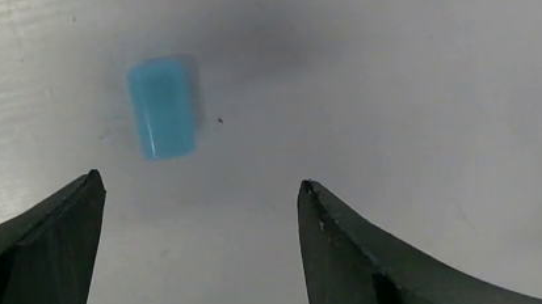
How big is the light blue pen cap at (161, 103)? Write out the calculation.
True span ≈ 4.2 cm
Edge pixels: (155, 59), (169, 158)
Span in pixels = √((169 - 155)² + (158 - 59)²) = 100 px
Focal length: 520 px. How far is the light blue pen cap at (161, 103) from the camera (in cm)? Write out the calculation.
Depth = focal length · true span / span in pixels = 520 · 4.2 / 100 = 21.8 cm
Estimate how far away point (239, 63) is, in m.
0.23
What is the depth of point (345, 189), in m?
0.26
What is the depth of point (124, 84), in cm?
22.2
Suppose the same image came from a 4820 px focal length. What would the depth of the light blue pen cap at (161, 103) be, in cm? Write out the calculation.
Depth = focal length · true span / span in pixels = 4820 · 4.2 / 100 = 202.4 cm
